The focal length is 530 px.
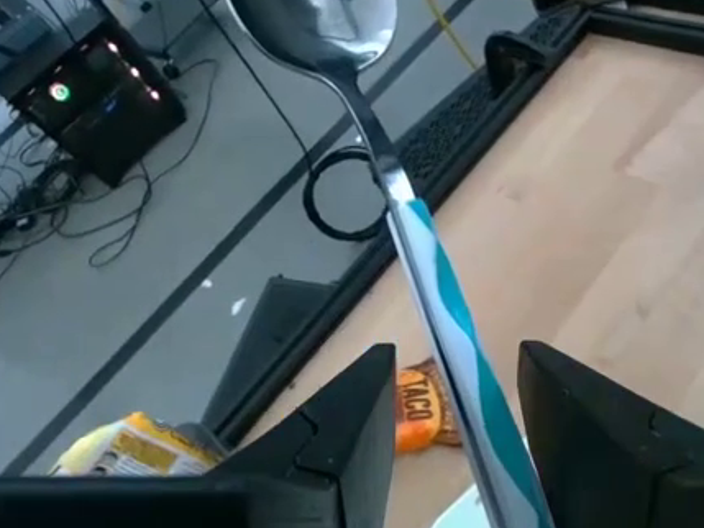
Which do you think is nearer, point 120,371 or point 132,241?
point 120,371

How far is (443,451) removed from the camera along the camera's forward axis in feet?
1.235

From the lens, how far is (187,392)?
1.597 metres

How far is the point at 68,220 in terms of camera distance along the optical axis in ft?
7.651

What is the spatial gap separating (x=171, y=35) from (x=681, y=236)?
108.67 inches

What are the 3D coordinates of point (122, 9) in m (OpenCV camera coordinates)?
(-1.205, -1.350, 2.924)

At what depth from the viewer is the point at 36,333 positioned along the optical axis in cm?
200.4

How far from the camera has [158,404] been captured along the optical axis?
1.614 m

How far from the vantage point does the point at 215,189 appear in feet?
6.800

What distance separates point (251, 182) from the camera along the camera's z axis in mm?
2009

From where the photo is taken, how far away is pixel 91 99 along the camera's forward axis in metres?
2.186

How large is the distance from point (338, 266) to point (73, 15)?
5.287 ft

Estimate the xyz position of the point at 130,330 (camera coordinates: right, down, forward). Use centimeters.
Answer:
(-72.8, 22.1, 183.3)

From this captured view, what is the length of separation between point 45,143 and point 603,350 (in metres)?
2.879

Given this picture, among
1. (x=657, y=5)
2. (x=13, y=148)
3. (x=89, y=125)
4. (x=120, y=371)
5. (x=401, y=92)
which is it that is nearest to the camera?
(x=657, y=5)

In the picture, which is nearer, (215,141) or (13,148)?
(215,141)

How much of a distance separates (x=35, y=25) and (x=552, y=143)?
2302 millimetres

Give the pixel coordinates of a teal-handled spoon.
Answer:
[391, 212]
